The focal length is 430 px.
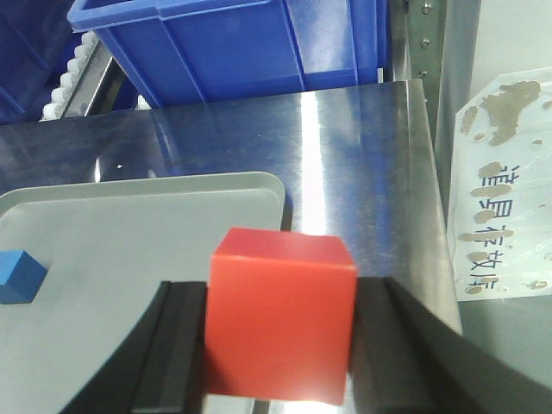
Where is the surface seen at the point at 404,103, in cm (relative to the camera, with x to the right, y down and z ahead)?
(13.6, -9.4, 45.3)

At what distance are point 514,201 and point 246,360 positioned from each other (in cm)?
92.3

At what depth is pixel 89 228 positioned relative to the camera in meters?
0.438

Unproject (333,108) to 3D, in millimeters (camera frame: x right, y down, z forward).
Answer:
(65, -95, 479)

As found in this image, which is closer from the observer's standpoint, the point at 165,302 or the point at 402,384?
the point at 402,384

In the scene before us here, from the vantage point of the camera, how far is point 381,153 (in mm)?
414

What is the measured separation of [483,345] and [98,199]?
0.995m

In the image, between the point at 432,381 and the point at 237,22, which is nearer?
the point at 432,381

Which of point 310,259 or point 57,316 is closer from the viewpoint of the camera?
point 310,259

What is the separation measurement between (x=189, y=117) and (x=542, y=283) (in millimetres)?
995

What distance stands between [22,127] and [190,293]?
2.136 feet

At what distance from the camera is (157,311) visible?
9.8cm

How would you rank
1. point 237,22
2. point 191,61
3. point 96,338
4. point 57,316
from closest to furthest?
point 96,338
point 57,316
point 237,22
point 191,61

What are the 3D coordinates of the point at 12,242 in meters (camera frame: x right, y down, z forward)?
(-0.277, 0.053, 0.454)

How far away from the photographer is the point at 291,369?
0.100 m

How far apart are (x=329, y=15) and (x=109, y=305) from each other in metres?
0.357

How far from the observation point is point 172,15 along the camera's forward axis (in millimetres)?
451

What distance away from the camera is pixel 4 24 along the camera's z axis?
647mm

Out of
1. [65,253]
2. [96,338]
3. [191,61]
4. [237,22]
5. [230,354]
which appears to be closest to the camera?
[230,354]

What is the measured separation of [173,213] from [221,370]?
13.17 inches

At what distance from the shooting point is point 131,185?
0.450 metres

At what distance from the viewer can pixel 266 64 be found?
0.512 metres

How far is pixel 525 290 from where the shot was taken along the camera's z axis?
43.00 inches
